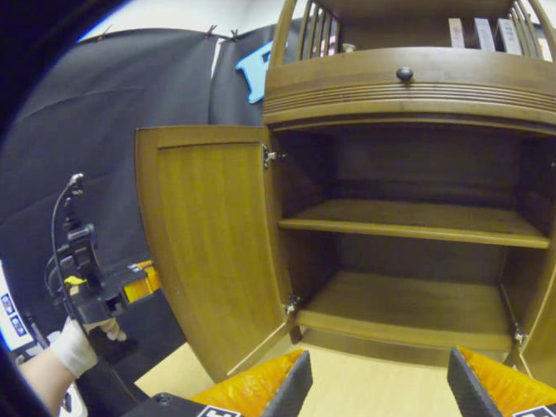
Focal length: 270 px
<question>Give the depth of the brown shoe cabinet at (419,86) relative to the camera.
A: 0.34 m B: 0.49 m C: 0.70 m</question>
<answer>A</answer>
<question>Tell me which of point (201,178) and point (255,196) is more distant from the lens.
A: point (255,196) B: point (201,178)</question>
<answer>A</answer>
<question>Is point (271,175) nearer to the point the photo was taken from than point (479,379)?
A: Yes B: No</question>
<answer>B</answer>
<question>Work out how far point (246,364) is from the camera's viewpoint.
A: 1.05 m B: 0.48 m</question>
<answer>B</answer>
<question>What's the z-distance of point (265,233) from the camera?
A: 0.55 m B: 0.29 m</question>
<answer>A</answer>
<question>How much distance separates the camera from point (318,209)?
A: 0.67 m B: 0.45 m C: 1.52 m D: 1.01 m</question>
<answer>A</answer>
<question>Straight-line distance, point (271,175) to point (201,178)?
A: 0.10 m B: 0.17 m</question>
<answer>B</answer>
